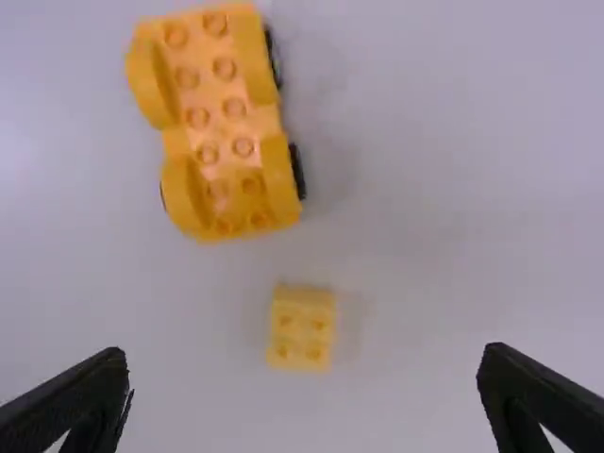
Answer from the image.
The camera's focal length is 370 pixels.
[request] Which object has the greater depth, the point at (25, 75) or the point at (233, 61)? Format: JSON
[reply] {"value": "point at (25, 75)"}
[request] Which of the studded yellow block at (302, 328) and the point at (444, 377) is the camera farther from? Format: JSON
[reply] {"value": "point at (444, 377)"}
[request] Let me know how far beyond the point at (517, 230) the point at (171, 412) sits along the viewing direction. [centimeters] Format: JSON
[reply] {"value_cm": 3.8}
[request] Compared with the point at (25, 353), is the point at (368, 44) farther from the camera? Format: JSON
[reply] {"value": false}
